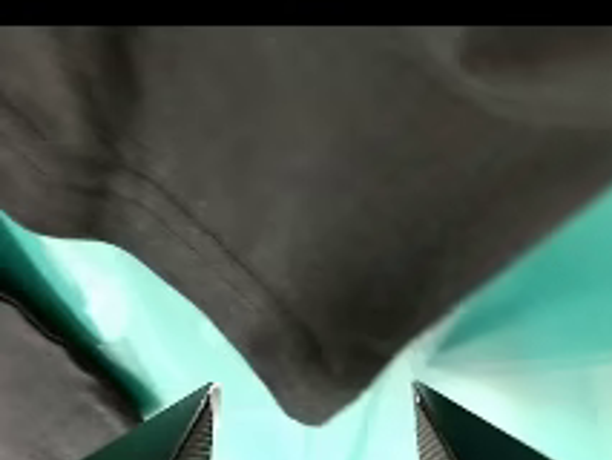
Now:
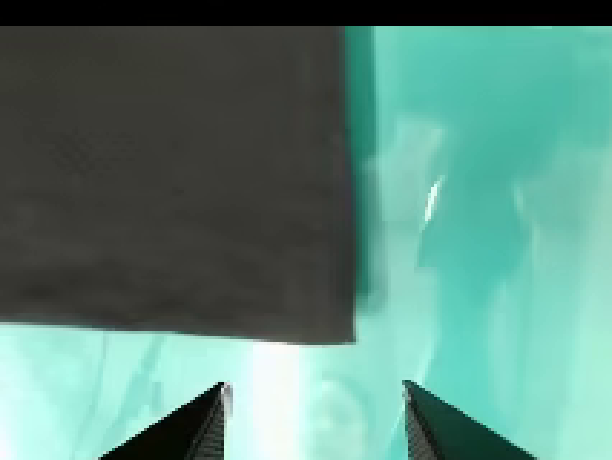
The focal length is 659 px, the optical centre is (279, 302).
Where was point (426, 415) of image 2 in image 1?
on the gripper
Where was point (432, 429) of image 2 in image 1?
on the gripper
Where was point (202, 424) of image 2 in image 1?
on the gripper
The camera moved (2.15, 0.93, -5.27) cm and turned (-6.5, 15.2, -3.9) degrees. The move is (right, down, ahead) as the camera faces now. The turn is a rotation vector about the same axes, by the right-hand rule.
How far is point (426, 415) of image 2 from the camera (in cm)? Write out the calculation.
Same point in image 1: it moves with the camera, so can't triangulate
Depth by eye ≈ 14.3 cm
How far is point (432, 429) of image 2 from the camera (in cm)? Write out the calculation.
Same point in image 1: it moves with the camera, so can't triangulate
Depth by eye ≈ 13.6 cm
